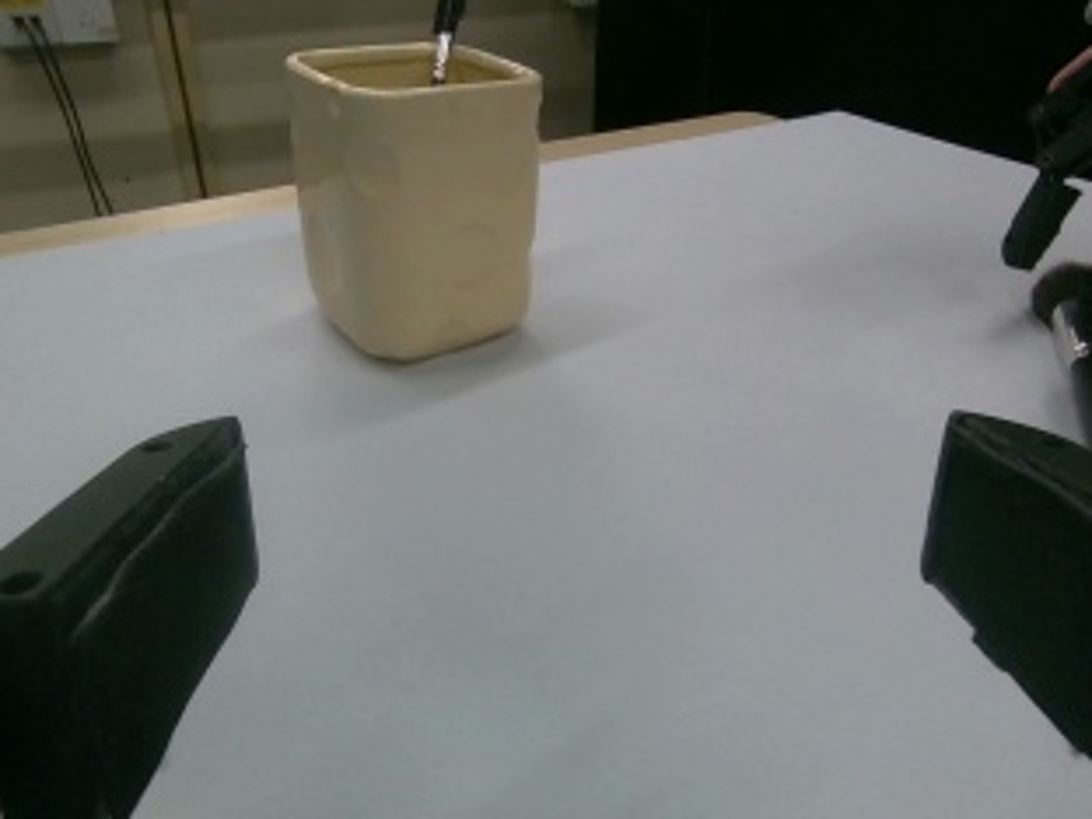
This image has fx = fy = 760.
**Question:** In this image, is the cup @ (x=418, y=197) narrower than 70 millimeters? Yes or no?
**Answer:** no

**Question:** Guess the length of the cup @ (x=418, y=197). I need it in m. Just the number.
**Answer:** 0.137

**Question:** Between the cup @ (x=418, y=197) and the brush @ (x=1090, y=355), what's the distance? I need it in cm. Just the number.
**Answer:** 28.4

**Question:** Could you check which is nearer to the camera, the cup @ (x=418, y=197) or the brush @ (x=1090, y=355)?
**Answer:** cup

